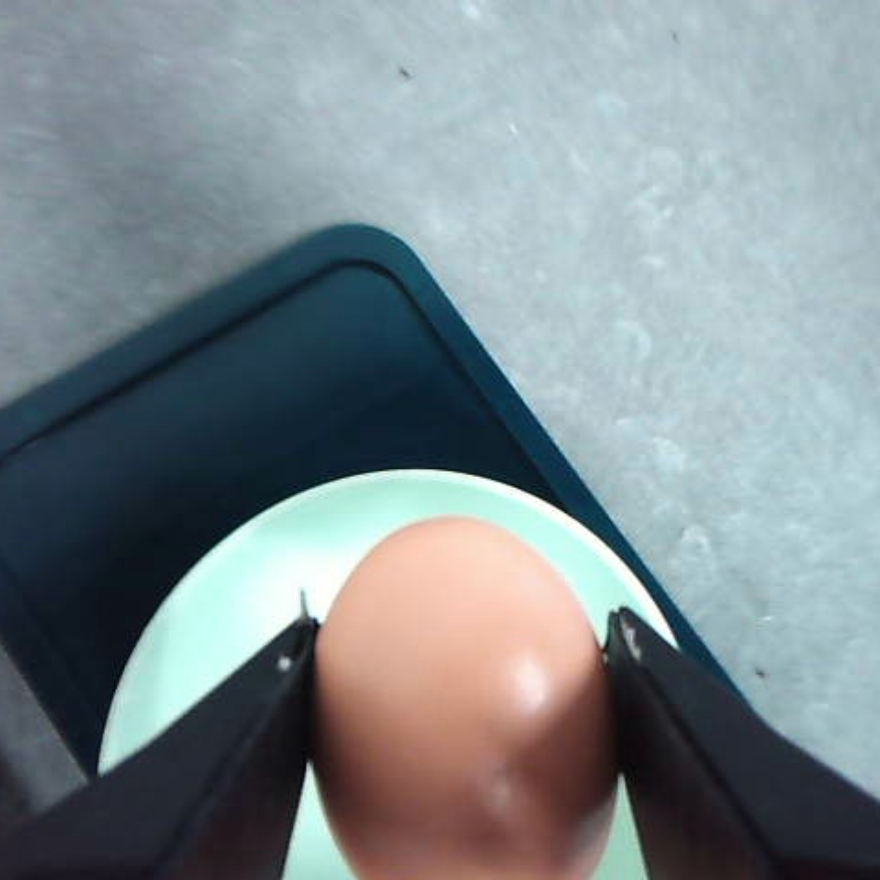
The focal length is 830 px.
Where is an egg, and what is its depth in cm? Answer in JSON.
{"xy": [466, 765], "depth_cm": 9.8}
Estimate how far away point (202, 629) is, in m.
0.201
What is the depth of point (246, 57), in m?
0.296
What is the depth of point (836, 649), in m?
0.275
